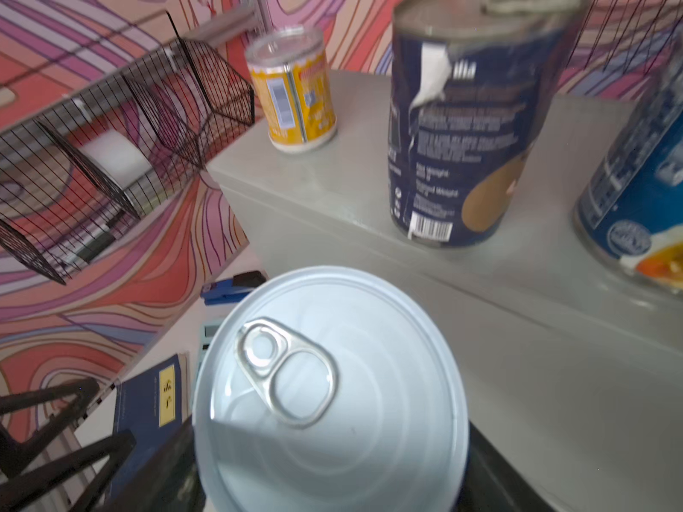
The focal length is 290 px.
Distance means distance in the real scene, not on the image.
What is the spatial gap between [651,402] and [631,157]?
0.408 ft

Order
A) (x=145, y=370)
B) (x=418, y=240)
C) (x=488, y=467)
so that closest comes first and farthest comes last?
1. (x=488, y=467)
2. (x=418, y=240)
3. (x=145, y=370)

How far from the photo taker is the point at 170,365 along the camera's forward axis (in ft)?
1.71

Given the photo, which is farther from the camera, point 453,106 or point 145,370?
point 145,370

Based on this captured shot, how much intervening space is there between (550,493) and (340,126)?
465 millimetres

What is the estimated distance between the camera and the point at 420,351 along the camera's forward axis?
0.263 ft

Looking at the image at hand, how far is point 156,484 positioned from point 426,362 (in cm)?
6.9

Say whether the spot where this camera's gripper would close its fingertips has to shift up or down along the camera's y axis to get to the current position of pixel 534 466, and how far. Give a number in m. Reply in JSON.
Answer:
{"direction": "down", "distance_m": 0.167}

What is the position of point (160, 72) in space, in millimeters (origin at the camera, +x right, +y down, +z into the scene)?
(-295, -280, 448)

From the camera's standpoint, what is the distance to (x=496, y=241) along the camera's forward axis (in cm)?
18.2

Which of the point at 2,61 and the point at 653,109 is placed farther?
the point at 2,61

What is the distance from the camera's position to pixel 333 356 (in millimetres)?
83

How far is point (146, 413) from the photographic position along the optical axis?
48.0 cm

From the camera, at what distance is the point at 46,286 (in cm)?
44.3

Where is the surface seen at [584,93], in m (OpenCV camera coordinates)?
(0.326, -0.206, 0.406)

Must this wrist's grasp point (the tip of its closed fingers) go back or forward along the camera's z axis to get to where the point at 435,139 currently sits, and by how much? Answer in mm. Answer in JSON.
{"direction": "forward", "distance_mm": 42}

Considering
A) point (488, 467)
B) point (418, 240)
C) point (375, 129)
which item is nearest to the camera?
point (488, 467)

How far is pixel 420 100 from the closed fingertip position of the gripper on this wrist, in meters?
0.12

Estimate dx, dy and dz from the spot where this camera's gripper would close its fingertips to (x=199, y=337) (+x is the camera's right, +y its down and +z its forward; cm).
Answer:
(-26.5, 9.5, 44.0)

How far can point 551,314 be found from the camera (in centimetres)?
16.1

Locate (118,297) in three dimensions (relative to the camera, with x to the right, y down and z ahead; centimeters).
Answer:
(-44.5, 7.7, 54.7)

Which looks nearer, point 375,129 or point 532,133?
point 532,133

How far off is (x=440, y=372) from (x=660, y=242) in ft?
0.44

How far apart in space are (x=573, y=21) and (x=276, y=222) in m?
0.23

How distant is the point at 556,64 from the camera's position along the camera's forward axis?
0.371 ft

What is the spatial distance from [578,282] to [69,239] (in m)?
0.64

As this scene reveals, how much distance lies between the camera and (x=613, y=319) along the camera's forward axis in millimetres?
147
